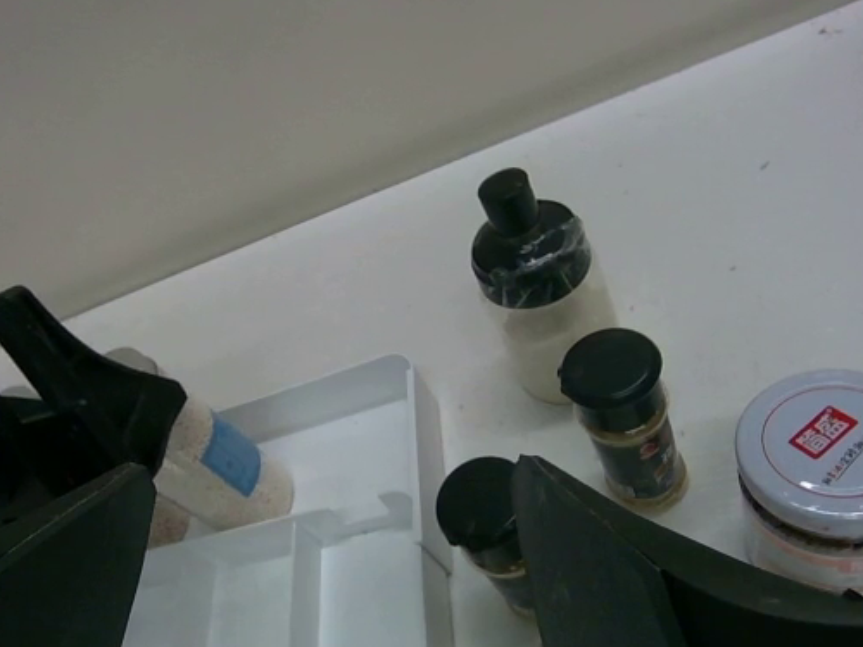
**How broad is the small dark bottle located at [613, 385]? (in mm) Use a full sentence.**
The breadth of the small dark bottle located at [613, 385] is about 34 millimeters.

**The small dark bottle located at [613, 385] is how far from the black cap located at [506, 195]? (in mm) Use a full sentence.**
The black cap located at [506, 195] and the small dark bottle located at [613, 385] are 102 millimeters apart.

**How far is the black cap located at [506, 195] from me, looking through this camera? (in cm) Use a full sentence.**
The black cap located at [506, 195] lies at roughly 31.3 centimeters from the camera.

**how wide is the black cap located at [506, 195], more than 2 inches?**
no

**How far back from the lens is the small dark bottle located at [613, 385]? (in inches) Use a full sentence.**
In this image, the depth of the small dark bottle located at [613, 385] is roughly 10.7 inches.

